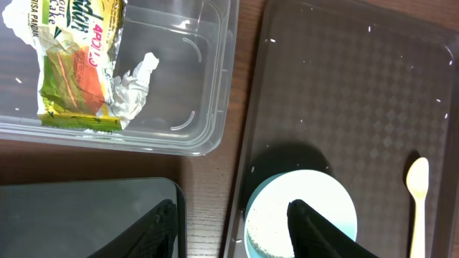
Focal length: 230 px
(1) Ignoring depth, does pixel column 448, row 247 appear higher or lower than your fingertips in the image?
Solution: lower
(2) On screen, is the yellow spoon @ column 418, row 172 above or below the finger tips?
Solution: above
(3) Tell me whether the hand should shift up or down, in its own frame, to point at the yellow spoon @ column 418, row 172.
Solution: down
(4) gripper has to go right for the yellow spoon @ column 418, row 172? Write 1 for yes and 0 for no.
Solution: 1
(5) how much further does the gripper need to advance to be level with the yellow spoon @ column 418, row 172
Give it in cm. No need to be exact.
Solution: 17 centimetres
